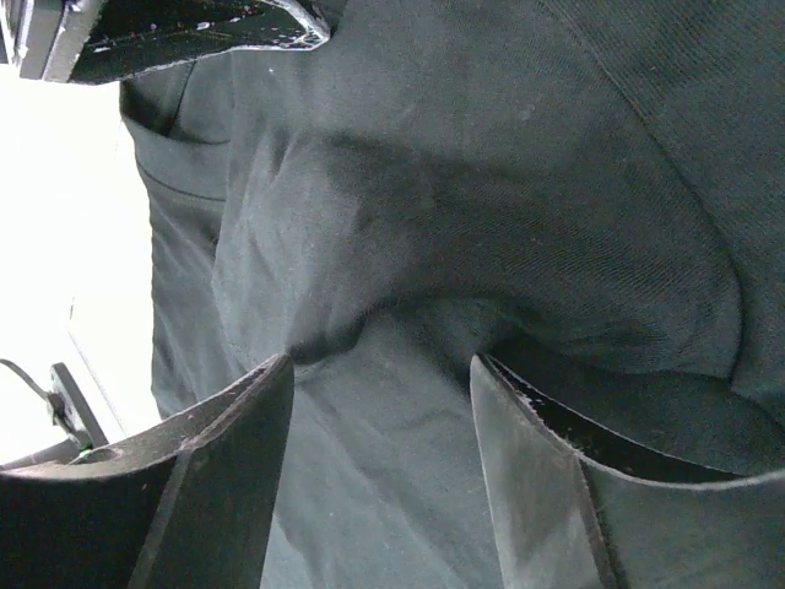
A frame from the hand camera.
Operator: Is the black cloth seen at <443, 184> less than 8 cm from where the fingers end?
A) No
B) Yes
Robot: B)
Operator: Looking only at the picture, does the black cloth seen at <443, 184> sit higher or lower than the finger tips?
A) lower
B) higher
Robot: B)
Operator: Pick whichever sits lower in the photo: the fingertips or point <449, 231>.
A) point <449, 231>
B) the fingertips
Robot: B)
